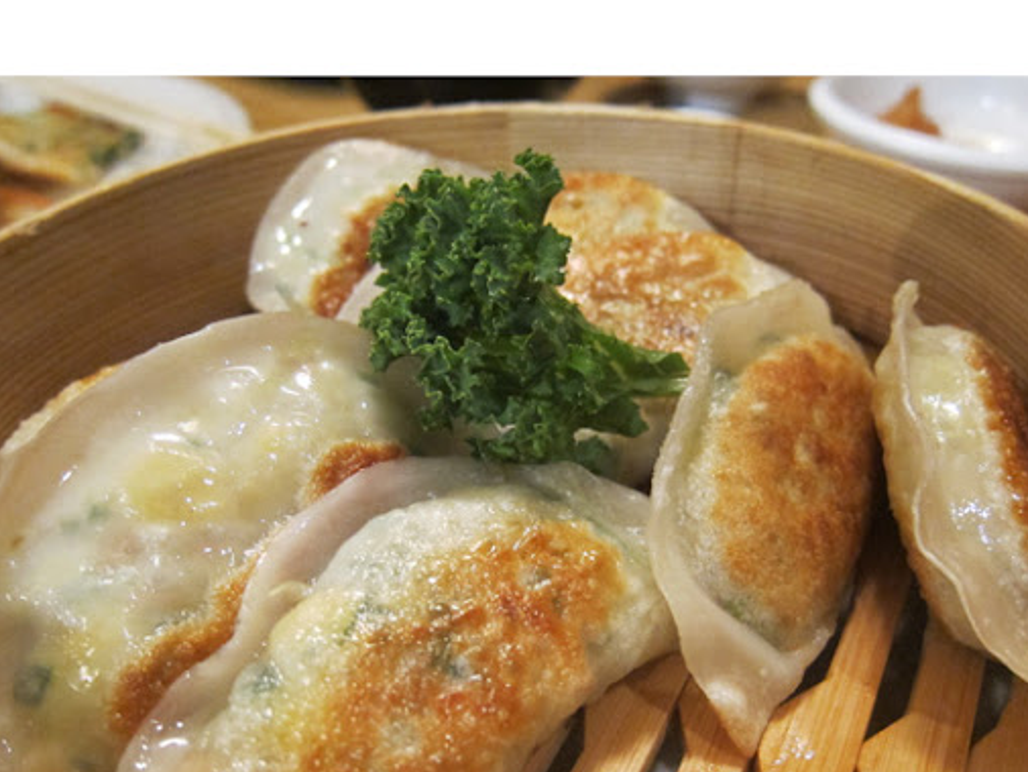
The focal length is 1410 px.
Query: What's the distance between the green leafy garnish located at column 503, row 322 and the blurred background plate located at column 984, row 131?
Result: Close to 24.3 centimeters.
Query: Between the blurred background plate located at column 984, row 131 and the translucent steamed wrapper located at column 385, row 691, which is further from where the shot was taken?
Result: That's the blurred background plate.
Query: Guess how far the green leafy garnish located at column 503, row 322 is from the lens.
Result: The camera is 21.5 centimeters from the green leafy garnish located at column 503, row 322.
